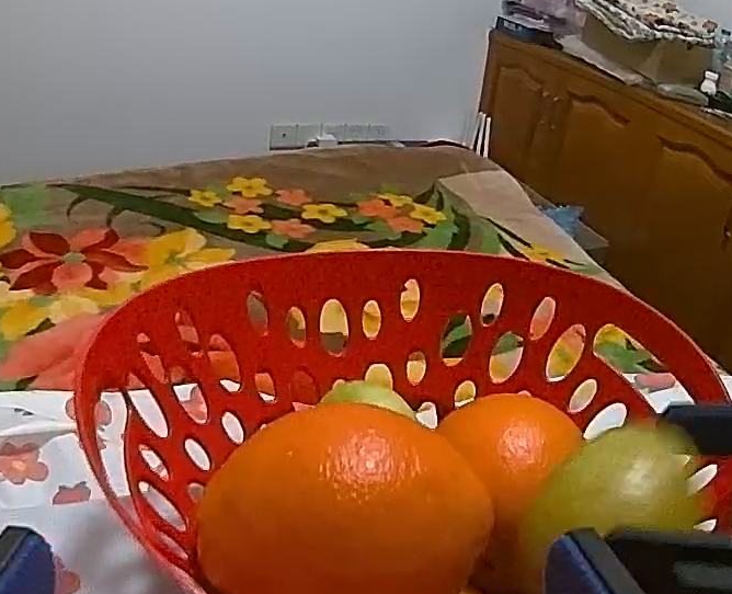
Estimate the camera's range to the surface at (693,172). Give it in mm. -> 1525 mm
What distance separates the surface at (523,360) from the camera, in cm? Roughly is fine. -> 33 cm
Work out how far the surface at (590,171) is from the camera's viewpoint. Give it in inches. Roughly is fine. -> 74 in
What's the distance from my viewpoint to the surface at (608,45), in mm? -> 1709 mm
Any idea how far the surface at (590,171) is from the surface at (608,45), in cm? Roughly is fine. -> 38 cm
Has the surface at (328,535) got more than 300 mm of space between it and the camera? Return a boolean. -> false
